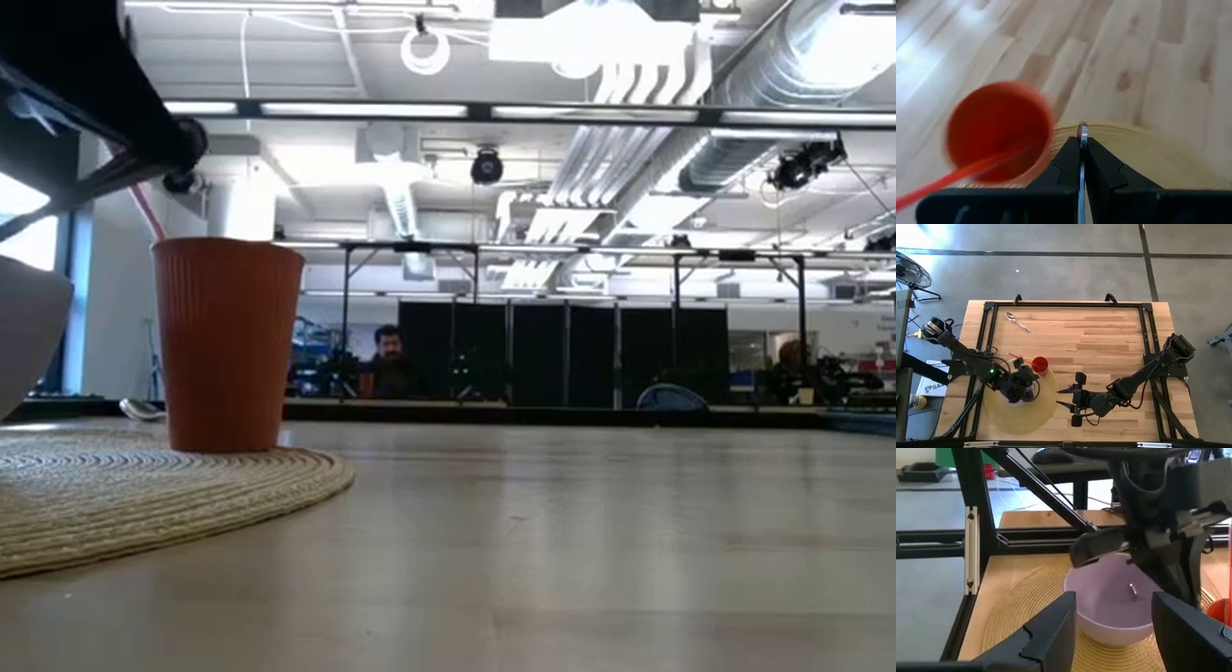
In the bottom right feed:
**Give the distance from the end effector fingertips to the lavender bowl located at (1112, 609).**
about 12.7 in

